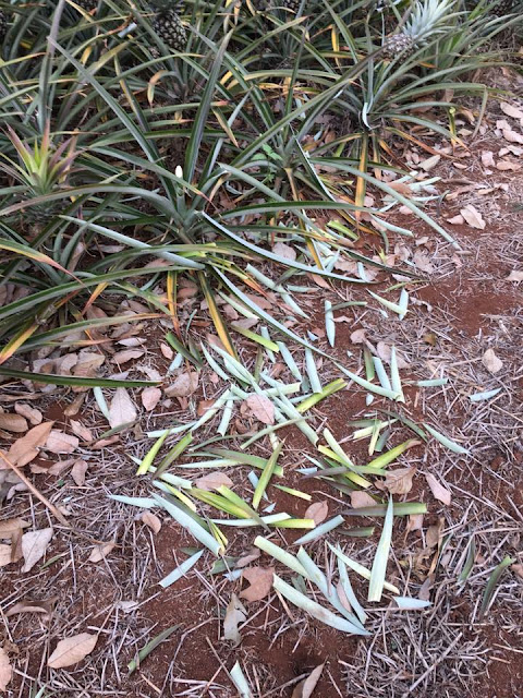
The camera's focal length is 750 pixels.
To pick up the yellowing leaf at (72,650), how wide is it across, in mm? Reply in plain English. The width of the yellowing leaf at (72,650) is 50 millimetres.
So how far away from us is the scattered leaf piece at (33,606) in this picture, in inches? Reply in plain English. In this image, the depth of the scattered leaf piece at (33,606) is roughly 57.8 inches.
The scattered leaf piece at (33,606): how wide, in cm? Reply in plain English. Side to side, the width of the scattered leaf piece at (33,606) is about 2.7 centimetres.
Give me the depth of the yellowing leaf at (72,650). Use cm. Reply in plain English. The z-distance from the camera to the yellowing leaf at (72,650) is 142.4 centimetres.
